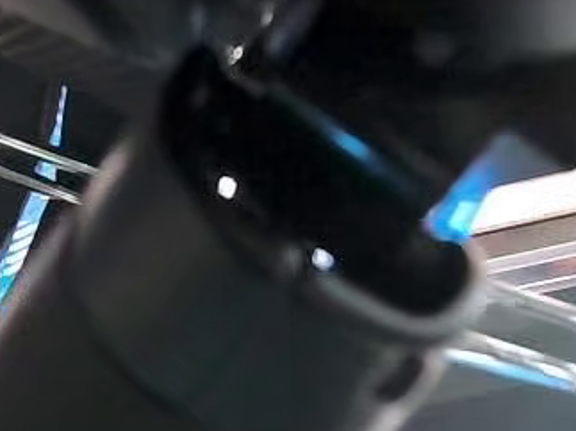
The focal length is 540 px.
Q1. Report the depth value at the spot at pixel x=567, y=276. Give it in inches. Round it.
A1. 24 in from the camera.

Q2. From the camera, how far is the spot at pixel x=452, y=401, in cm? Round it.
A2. The depth is 63 cm.

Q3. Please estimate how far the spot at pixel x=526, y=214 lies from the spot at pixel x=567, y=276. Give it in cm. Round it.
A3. Somewhere around 10 cm.

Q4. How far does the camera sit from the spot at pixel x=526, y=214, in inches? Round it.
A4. 27 in, roughly.

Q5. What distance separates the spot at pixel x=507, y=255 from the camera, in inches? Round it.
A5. 26 in.

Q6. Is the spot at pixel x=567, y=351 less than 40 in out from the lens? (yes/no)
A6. yes

